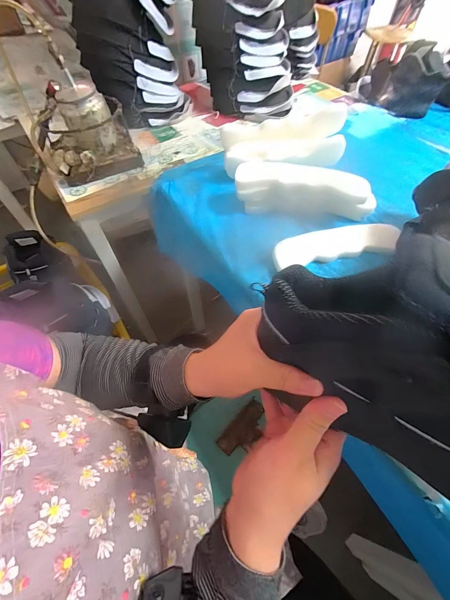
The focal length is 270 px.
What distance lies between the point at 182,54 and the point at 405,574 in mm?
1592

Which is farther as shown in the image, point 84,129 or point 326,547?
point 326,547

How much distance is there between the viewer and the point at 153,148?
2.473 feet

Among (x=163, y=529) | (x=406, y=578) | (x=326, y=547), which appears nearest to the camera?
(x=163, y=529)

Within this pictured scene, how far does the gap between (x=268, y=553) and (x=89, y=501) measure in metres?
0.144

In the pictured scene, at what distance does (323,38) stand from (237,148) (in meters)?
2.086

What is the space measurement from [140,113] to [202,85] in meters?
0.369

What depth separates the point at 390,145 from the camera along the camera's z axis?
79.0 centimetres

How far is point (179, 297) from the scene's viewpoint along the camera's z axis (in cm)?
90.3

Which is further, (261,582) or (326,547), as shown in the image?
(326,547)

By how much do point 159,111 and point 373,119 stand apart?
2.218 ft

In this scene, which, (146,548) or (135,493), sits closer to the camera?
(146,548)

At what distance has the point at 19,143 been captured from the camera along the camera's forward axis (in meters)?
1.645

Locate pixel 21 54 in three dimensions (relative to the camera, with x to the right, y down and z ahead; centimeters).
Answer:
(-72.0, -86.6, 94.7)

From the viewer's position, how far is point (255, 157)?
0.616 meters

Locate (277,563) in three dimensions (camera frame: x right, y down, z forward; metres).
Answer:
(0.039, 0.197, 0.200)

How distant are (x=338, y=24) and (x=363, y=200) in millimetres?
2390

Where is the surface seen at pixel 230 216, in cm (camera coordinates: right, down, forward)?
(1.2, -18.7, 59.8)

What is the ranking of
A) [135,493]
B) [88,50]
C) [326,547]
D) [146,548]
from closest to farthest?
[146,548]
[135,493]
[88,50]
[326,547]

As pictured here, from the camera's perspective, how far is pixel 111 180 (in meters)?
0.669

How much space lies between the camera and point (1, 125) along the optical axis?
0.866 metres

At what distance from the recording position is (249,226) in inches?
22.57

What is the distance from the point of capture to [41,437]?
21.6cm
